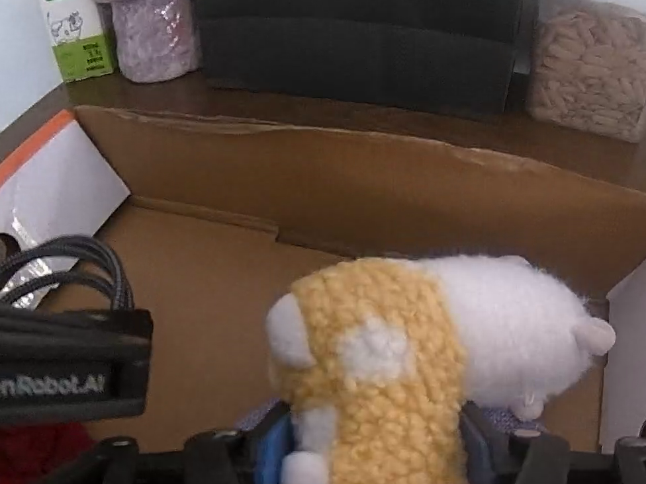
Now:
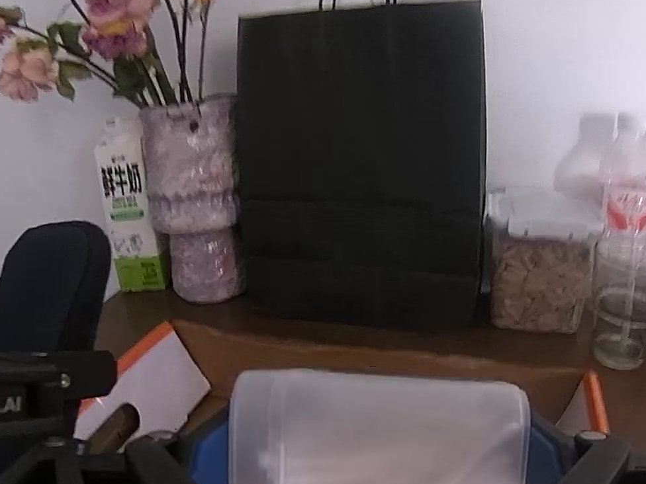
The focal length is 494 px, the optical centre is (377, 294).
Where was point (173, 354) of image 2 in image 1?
[76, 150]
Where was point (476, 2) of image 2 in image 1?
out of view
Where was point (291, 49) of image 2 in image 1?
out of view
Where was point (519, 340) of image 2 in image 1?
[564, 139]
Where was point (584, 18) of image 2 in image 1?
out of view
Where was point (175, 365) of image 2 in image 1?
[77, 167]
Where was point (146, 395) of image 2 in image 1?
[33, 211]
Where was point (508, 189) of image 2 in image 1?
out of view
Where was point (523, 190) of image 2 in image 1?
out of view
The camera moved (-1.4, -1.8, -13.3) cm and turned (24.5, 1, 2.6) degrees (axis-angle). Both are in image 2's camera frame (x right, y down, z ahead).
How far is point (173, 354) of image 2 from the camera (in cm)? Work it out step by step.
Same point in image 1: (76, 150)
Lens distortion: too large to triangulate
Depth by eye ≈ 37.7 cm
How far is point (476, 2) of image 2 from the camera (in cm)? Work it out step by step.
Same point in image 1: out of view, so can't triangulate
Depth by eye ≈ 36.3 cm
